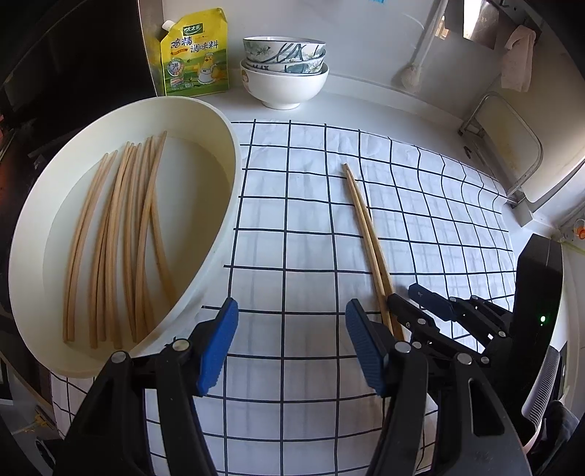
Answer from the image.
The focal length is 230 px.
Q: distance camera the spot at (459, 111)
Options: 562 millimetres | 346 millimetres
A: 346 millimetres
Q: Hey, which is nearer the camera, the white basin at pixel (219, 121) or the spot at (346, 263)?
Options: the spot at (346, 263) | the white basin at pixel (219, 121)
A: the white basin at pixel (219, 121)
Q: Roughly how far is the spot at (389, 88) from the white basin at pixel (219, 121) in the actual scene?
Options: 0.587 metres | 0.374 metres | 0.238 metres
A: 0.374 metres
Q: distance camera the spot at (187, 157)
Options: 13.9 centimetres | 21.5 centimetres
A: 21.5 centimetres
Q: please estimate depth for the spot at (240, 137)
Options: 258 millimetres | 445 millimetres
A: 258 millimetres
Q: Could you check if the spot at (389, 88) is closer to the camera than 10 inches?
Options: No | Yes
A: No
